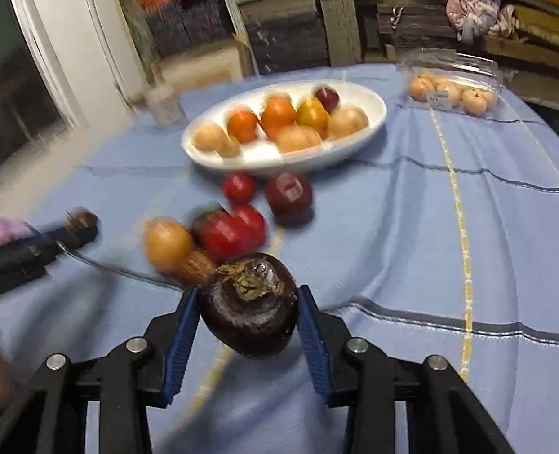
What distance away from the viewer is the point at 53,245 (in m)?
0.141

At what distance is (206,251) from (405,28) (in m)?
1.341

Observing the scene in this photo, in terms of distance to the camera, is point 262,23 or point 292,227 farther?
point 262,23

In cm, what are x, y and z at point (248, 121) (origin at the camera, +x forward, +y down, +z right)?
(31.5, -12.8, -3.6)

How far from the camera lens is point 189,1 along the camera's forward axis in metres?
1.202

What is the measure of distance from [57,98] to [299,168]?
4.974ft

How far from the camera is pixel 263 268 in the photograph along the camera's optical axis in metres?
0.116

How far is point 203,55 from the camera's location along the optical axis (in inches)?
48.30

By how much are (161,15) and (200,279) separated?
1.804m

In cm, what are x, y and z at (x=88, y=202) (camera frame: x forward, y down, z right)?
(35.3, -3.9, -29.4)

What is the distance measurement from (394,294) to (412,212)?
0.080 m

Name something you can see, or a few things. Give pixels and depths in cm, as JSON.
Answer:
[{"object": "dark purple mangosteen", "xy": [250, 306], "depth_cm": 10.2}]

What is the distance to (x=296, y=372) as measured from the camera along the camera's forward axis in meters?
0.142

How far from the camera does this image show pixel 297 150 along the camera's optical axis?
0.255 meters

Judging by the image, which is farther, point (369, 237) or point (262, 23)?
point (262, 23)

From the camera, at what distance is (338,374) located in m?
0.067

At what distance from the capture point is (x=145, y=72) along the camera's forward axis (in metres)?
1.378

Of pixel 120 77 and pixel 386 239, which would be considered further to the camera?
pixel 120 77
